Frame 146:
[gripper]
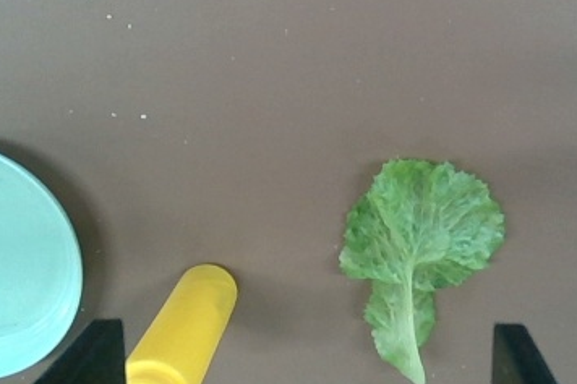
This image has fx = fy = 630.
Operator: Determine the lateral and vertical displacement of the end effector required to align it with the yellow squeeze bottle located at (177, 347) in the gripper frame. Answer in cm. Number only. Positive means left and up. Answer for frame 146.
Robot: (9.6, -10.9)
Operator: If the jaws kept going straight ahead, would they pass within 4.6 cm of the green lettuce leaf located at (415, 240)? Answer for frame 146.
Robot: No
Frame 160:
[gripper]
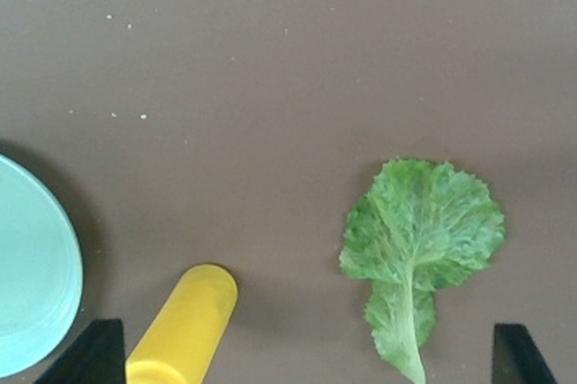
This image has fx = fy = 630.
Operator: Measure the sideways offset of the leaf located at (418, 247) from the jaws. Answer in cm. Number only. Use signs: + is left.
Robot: -6.0
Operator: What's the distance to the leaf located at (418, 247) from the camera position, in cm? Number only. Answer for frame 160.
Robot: 46.6
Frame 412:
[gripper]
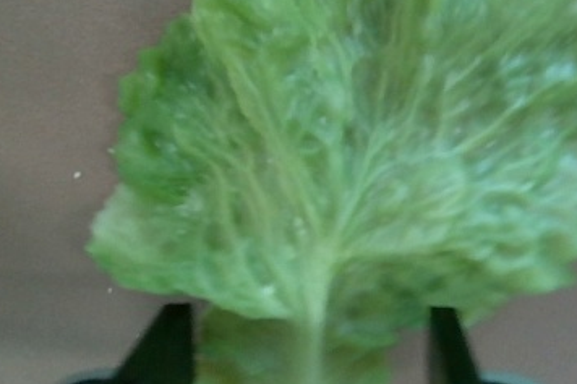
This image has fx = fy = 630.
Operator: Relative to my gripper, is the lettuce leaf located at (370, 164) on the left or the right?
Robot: right
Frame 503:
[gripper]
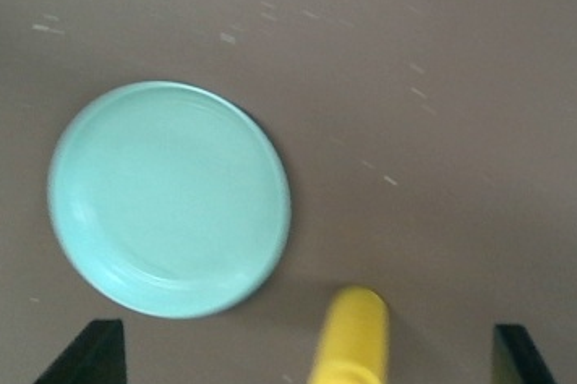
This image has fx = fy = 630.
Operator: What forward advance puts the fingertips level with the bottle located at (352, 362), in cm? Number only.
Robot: 23.4
